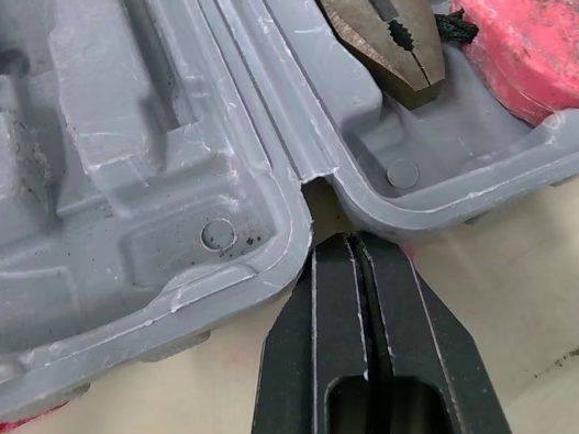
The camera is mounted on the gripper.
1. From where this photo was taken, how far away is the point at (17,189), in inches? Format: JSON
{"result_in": 4}
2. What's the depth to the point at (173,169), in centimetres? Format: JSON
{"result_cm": 10}
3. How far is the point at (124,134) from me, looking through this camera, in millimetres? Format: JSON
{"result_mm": 100}
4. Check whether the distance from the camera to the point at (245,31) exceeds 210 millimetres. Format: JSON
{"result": false}
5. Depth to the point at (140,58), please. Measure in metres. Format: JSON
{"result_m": 0.11}
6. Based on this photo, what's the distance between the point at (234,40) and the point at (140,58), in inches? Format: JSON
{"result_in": 1}
